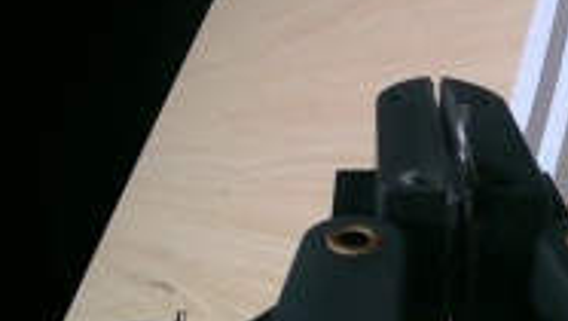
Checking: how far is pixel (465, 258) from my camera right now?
79 mm.
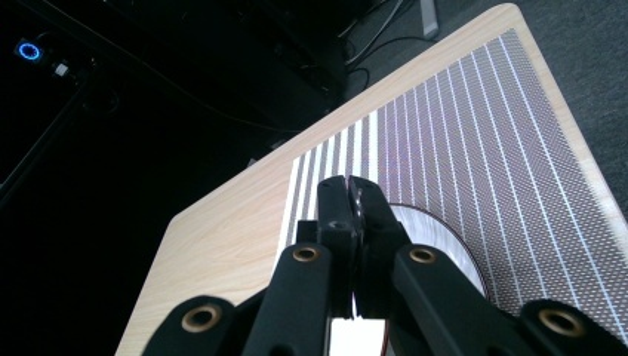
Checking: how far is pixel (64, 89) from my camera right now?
1265 mm.
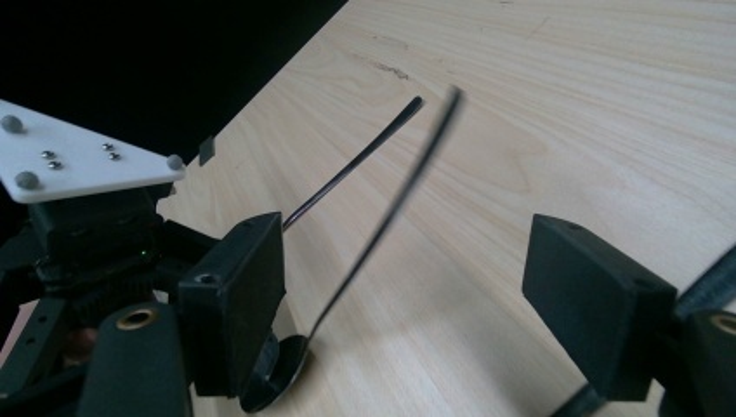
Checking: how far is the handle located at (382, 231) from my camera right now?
204 mm.
